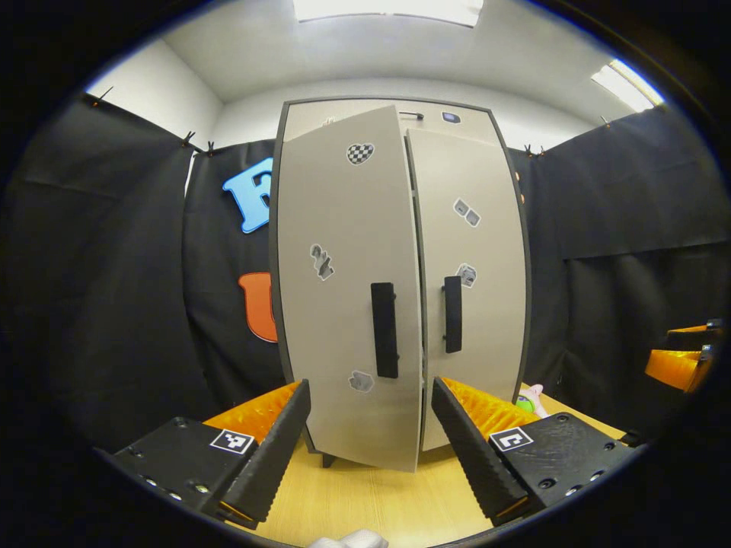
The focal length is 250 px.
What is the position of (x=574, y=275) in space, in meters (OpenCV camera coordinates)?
(0.997, 0.006, 0.846)

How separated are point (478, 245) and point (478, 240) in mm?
10

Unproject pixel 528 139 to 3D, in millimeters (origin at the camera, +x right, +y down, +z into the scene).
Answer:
(1060, -1020, 1094)

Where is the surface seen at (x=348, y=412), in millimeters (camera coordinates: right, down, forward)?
(-34, 281, 371)

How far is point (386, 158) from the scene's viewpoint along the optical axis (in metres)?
0.319

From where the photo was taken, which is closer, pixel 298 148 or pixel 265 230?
pixel 298 148

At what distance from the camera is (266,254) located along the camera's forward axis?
92.4 cm

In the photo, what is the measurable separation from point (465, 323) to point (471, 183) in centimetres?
27.1

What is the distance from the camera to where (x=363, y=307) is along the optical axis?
0.345m

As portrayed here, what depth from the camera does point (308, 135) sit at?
38.4 cm

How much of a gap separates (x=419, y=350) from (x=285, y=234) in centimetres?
30.8

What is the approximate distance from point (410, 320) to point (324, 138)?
1.230ft

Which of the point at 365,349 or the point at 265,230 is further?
the point at 265,230

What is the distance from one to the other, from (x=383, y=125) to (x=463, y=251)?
0.263 metres

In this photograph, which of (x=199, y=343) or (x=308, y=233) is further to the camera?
(x=199, y=343)

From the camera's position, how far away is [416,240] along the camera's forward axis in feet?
1.025

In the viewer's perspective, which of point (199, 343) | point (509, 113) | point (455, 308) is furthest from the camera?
point (509, 113)

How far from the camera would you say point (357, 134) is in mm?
338

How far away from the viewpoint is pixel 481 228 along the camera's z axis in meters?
0.368

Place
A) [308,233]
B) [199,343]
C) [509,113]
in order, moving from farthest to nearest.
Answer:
1. [509,113]
2. [199,343]
3. [308,233]

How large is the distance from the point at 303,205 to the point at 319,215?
4.4 centimetres

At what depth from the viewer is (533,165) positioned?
0.928 m

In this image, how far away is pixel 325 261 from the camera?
372 millimetres
